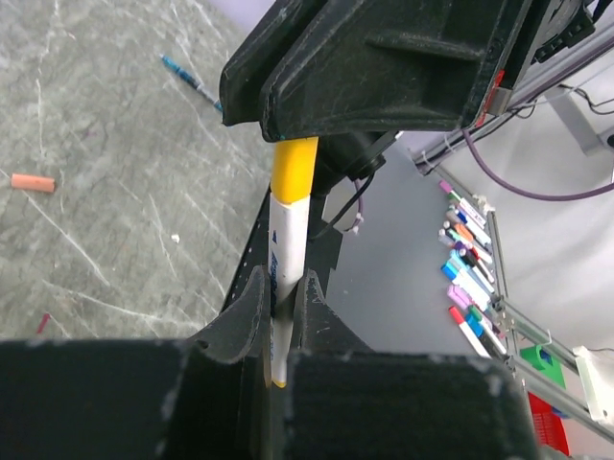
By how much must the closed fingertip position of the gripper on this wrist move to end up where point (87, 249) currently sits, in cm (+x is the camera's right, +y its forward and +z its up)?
(-18.7, 18.1, 0.2)

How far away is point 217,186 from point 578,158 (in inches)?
33.32

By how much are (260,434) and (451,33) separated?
126 millimetres

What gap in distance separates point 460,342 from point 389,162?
0.349 meters

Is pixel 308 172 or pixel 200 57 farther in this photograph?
pixel 200 57

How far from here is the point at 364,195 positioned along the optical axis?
624 mm

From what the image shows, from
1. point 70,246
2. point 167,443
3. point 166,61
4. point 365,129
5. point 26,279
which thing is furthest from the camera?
point 166,61

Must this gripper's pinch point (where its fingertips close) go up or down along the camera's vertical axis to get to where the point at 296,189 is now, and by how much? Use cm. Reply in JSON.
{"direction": "up", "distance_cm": 3.1}

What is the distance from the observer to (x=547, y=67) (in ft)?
2.061

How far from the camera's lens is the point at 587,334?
53.53 inches

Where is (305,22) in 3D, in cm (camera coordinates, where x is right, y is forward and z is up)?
(0.0, 9.3, 5.3)

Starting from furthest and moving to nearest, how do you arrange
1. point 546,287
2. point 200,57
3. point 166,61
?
point 546,287, point 200,57, point 166,61

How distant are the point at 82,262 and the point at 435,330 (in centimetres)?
48.7

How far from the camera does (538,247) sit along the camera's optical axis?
42.94 inches

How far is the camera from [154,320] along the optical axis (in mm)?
338

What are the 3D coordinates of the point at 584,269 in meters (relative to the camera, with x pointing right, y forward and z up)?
(0.843, 1.122, -0.113)

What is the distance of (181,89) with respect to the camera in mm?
486

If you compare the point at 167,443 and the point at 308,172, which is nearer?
the point at 167,443

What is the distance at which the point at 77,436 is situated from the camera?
0.030 meters

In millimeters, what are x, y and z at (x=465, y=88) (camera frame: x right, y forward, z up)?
(52, 121, 47)

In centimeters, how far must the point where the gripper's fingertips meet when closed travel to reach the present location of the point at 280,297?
4.0

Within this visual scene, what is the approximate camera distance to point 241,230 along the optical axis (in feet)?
1.454

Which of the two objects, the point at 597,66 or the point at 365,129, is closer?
the point at 365,129

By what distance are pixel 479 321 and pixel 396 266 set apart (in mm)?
188

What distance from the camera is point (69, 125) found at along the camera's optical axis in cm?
37.1

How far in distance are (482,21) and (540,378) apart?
30.03 inches

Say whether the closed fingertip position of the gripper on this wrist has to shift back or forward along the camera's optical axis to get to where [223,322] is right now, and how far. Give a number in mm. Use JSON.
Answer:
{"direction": "back", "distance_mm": 58}
